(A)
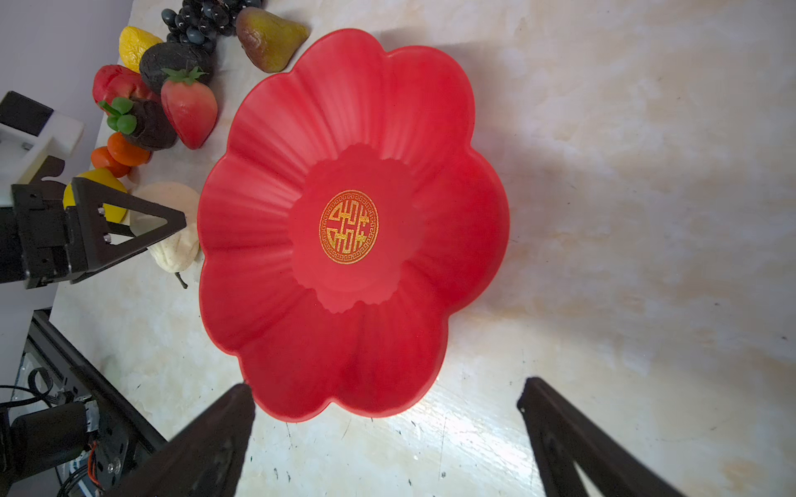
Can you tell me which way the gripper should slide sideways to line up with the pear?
left
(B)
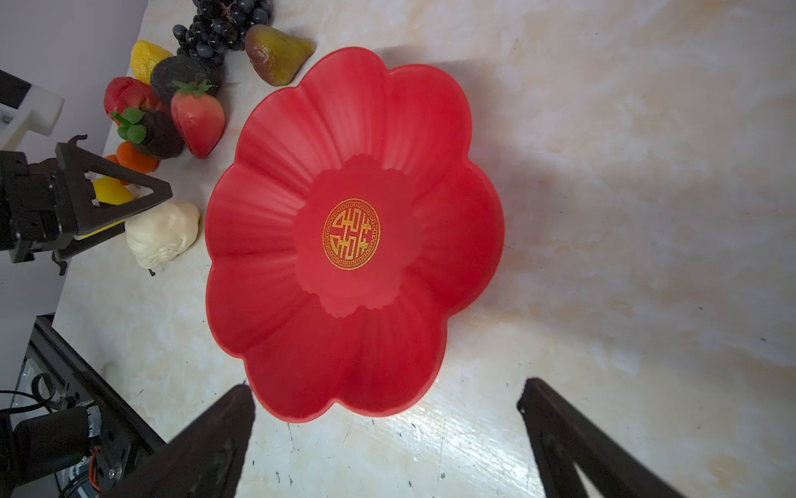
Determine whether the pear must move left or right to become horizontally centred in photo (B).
right
